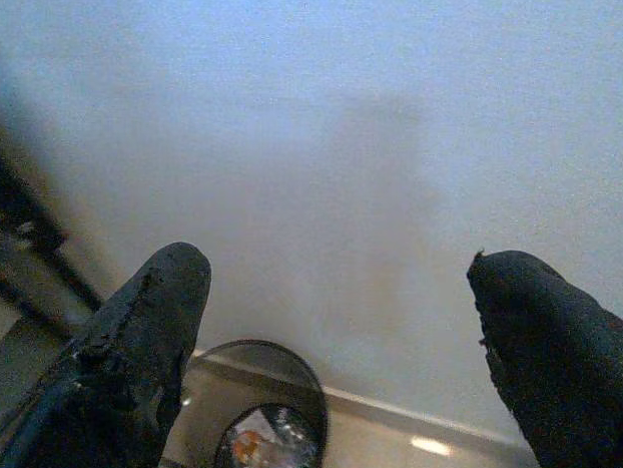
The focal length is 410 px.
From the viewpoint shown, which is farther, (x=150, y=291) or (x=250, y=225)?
(x=250, y=225)

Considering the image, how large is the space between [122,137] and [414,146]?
0.844ft

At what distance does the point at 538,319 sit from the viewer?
0.077m

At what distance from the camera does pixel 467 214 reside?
30.7cm

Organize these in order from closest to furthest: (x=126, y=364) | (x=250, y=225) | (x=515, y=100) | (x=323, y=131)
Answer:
(x=126, y=364) < (x=515, y=100) < (x=323, y=131) < (x=250, y=225)

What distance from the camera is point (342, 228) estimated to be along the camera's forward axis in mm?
368

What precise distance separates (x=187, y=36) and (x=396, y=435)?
75.6 cm

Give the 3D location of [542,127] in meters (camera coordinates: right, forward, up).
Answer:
(0.135, 0.238, 0.062)

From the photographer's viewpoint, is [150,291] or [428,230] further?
[428,230]

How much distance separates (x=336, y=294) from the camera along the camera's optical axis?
46.2 centimetres

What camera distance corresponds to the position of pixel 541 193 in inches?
10.73

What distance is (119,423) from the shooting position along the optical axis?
62mm

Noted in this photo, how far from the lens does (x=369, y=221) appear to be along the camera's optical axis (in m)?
0.349

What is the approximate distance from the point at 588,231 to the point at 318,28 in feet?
0.750

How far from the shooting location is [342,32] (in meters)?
0.230

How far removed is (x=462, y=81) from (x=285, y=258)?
0.851 feet

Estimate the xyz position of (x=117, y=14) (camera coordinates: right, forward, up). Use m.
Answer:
(-0.129, 0.266, 0.145)

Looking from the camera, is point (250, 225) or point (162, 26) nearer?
point (162, 26)

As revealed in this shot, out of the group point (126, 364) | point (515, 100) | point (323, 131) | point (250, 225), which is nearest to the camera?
point (126, 364)

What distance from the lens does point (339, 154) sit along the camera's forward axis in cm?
30.3

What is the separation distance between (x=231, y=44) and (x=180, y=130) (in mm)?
102

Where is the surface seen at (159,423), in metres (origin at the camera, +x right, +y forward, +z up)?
(-0.026, 0.068, -0.032)

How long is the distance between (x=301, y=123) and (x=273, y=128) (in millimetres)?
24
